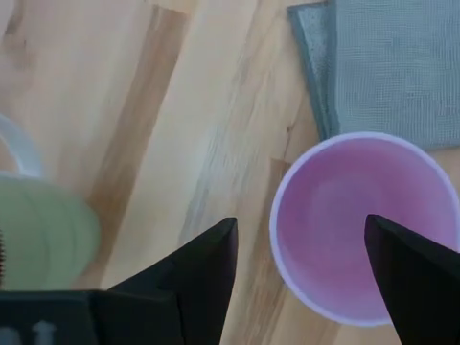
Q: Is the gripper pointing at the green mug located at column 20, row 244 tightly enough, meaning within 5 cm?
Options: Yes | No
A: No
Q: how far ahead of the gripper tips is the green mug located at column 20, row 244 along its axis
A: 1.9 cm
